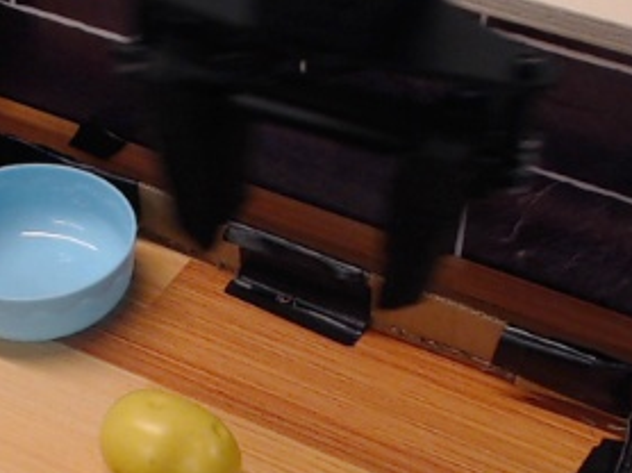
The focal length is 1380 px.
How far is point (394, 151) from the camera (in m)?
0.316
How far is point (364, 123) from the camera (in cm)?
31.4
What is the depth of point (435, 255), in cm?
32.1
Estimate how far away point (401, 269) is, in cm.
32.7
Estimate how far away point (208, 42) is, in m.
0.327
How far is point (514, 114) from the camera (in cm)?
29.9
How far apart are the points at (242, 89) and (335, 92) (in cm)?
2.2
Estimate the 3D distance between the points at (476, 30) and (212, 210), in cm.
8.4
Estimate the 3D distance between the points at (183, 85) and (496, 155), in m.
0.073
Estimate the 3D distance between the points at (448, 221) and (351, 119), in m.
0.032
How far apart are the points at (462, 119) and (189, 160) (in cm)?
6.7
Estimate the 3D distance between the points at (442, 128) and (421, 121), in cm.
1.0
